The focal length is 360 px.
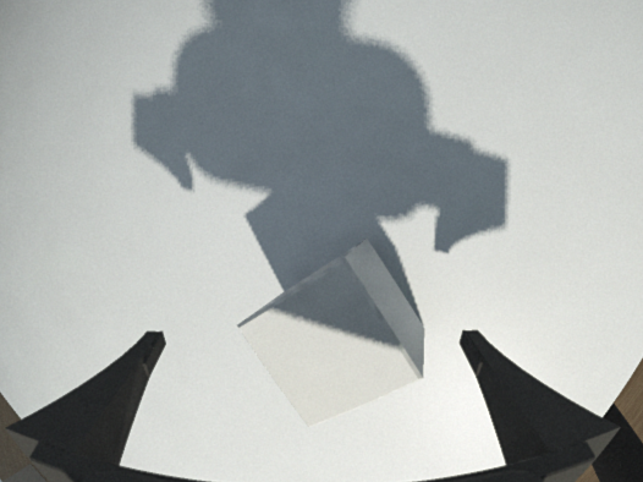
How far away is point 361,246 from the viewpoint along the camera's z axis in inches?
5.60

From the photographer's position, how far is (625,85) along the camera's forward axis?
116mm

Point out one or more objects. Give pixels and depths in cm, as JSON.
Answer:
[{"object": "cube", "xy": [339, 337], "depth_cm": 11.8}]

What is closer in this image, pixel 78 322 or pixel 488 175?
pixel 488 175

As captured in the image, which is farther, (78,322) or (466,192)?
(78,322)

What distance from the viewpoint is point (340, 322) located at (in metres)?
0.117

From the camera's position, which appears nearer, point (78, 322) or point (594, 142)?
point (594, 142)

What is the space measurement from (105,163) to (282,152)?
127 millimetres

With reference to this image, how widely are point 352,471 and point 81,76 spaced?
32.0cm

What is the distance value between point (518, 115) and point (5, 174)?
40.4 cm

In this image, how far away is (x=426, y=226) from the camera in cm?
15.4

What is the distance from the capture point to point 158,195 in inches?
7.51

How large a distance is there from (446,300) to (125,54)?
0.238m

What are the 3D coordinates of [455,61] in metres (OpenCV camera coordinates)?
(0.061, -0.079, 0.139)

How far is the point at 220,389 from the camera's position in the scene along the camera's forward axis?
19.8 cm

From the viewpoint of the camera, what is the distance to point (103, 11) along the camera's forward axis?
0.189 metres

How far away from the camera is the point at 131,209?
0.650ft

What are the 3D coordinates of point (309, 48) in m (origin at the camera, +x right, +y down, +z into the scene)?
(-0.005, -0.093, 0.156)
